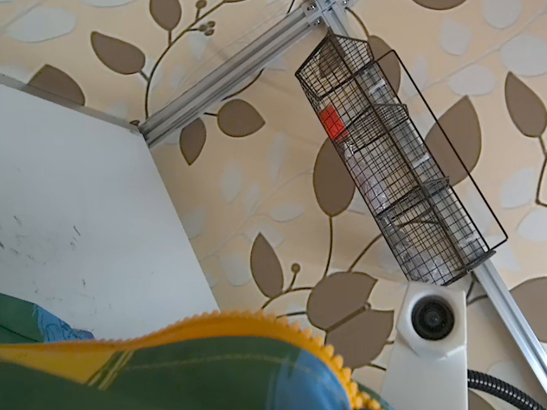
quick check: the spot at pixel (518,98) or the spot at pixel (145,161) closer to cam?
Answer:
The spot at pixel (518,98)
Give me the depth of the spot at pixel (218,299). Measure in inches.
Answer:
32.2 inches
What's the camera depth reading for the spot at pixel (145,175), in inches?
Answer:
29.9 inches
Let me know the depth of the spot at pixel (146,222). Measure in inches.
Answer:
27.2 inches
